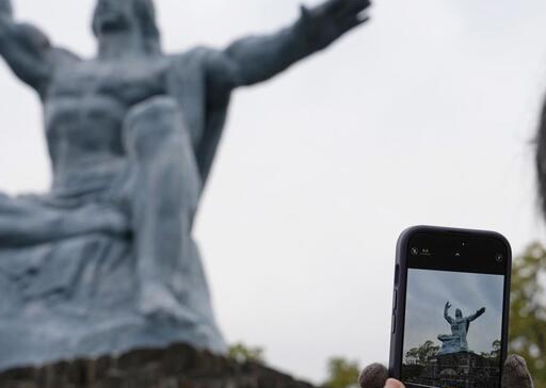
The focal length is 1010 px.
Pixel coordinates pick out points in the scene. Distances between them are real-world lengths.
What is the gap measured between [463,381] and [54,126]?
602cm

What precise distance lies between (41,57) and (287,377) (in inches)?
134

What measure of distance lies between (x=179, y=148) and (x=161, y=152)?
11 centimetres

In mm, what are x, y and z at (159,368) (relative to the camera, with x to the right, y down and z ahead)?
(-517, 795, 4628)

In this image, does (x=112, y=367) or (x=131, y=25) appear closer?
(x=112, y=367)

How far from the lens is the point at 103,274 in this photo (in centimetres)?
584

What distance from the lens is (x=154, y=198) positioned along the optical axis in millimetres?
5720

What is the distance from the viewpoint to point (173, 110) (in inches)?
231

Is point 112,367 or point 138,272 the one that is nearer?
point 112,367

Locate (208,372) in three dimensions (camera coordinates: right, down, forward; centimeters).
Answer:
(-29, 80, 456)

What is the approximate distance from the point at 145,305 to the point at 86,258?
840mm

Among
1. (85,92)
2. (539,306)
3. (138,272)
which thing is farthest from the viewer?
(539,306)

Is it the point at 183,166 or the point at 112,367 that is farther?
the point at 183,166

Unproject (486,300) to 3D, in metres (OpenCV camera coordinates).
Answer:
(0.19, 0.10, 0.91)

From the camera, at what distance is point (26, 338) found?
5.50 metres

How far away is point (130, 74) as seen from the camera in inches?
261

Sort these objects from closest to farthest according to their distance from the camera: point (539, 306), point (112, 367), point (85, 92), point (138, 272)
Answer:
point (112, 367) < point (138, 272) < point (85, 92) < point (539, 306)

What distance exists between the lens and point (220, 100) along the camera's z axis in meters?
6.75

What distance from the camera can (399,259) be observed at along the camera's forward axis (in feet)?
3.05

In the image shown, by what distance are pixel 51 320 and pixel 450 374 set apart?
16.4 feet

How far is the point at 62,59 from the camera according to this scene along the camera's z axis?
7.08m

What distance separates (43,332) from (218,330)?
3.11 feet

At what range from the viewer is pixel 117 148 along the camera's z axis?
6.55 m
